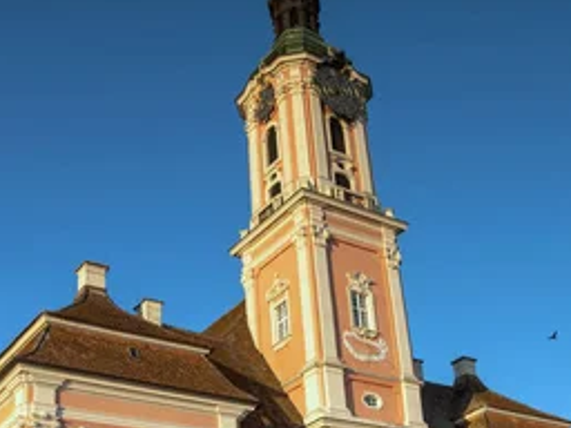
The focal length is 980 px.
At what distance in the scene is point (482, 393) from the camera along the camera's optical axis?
47206 mm

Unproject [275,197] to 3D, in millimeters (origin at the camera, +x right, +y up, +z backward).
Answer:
(-456, 754, -46028)

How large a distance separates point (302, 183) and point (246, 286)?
17.9 ft

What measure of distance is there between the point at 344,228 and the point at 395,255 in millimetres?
3000

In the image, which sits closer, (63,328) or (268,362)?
(63,328)

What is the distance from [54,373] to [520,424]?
24228 millimetres

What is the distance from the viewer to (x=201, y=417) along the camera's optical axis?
33.5 metres

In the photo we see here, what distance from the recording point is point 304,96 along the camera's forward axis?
4667 centimetres

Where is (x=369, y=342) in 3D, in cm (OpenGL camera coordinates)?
(356, -545, -4110)

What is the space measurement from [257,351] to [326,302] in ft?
14.8

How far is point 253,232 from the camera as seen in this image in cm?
4489

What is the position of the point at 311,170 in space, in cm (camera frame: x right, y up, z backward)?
(118, 194, -4448)

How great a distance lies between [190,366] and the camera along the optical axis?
35.2 metres

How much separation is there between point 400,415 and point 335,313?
16.6ft

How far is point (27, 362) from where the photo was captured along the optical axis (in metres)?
30.3

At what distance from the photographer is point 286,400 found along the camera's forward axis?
39.5 m

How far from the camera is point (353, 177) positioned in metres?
46.6

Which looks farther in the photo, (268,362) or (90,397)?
(268,362)

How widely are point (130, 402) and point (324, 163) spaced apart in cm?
1699

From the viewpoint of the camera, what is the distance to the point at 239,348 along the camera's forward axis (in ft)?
140

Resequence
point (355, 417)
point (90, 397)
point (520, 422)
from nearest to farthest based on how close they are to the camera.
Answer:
1. point (90, 397)
2. point (355, 417)
3. point (520, 422)

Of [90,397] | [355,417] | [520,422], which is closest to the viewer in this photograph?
[90,397]
